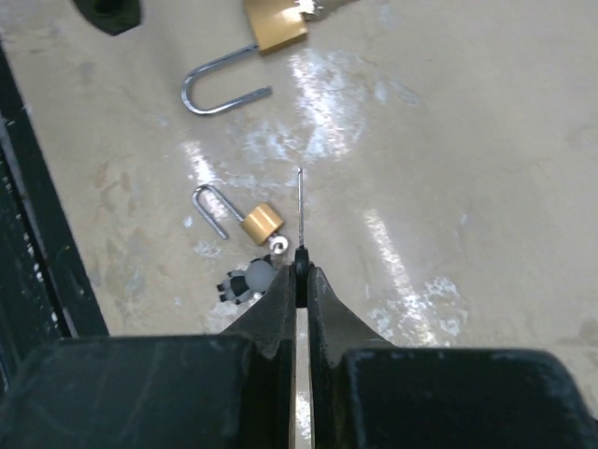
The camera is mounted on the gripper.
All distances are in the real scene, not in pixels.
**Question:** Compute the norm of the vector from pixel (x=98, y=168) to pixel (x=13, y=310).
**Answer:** The direct distance between pixel (x=98, y=168) and pixel (x=13, y=310) works out to 0.151 m.

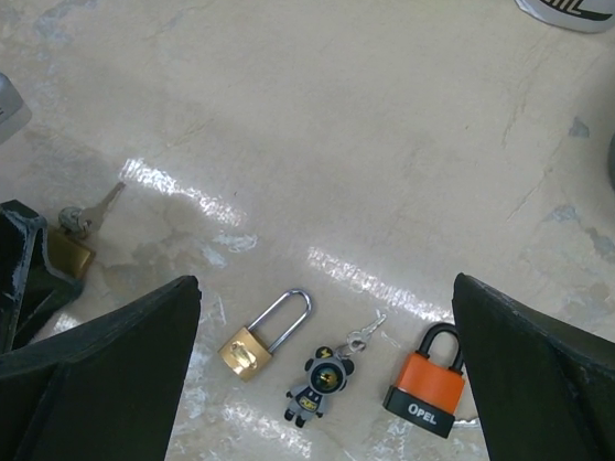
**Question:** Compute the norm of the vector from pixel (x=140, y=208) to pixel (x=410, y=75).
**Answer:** The direct distance between pixel (x=140, y=208) and pixel (x=410, y=75) works out to 0.233 m.

